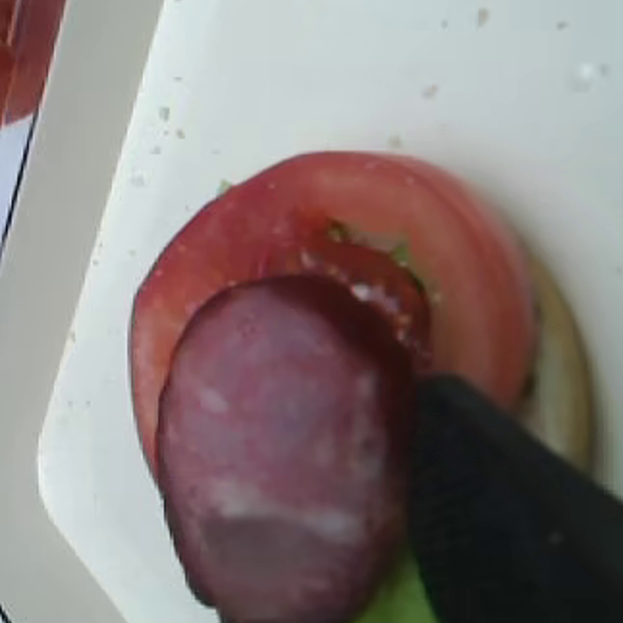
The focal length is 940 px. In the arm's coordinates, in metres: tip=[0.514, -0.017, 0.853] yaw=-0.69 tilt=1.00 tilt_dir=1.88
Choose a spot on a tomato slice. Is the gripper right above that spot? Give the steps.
Tomato slice: at (402, 253)
Where the gripper would land: (352, 423)
Offset right in the picture ≈ -0.005 m, ignoring height (the point only appears right of the landing spot because of the viewpoint)
Offset up in the picture ≈ 0.025 m
Picture right, in the arm's axes = (cos(yaw), sin(yaw)) = (cos(-0.69), sin(-0.69)) = (0.771, -0.637)
Picture up, in the arm's axes = (-sin(yaw), cos(yaw)) = (0.637, 0.771)
Move = offset right × picture right + offset up × picture up = -0.005 × (0.771, -0.637) + 0.025 × (0.637, 0.771) = (0.012, 0.022) m
Target = tip + move = (0.514, -0.017) + (0.012, 0.022) = (0.526, 0.005) m
Length of the move = √(0.012² + 0.022²) = 0.025 m
Lined up (within 0.02 m)? 0.025 ≥ 0.02, so no
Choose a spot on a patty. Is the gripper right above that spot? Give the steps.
Patty: at (286, 456)
Where the gripper would land: (352, 423)
Offset right in the picture ≈ -0.011 m
Offset up in the picture ≈ -0.007 m
Picture right, in the arm's axes = (cos(yaw), sin(yaw)) = (cos(-0.69), sin(-0.69)) = (0.771, -0.637)
Picture up, in the arm's axes = (-sin(yaw), cos(yaw)) = (0.637, 0.771)
Move = offset right × picture right + offset up × picture up = -0.011 × (0.771, -0.637) + (-0.007) × (0.637, 0.771) = (-0.013, 0.002) m
Target = tip + move = (0.514, -0.017) + (-0.013, 0.002) = (0.501, -0.015) m
Length of the move = √((-0.013)² + 0.002²) = 0.013 m
Lined up (within 0.02 m)? 0.013 < 0.02, so yes
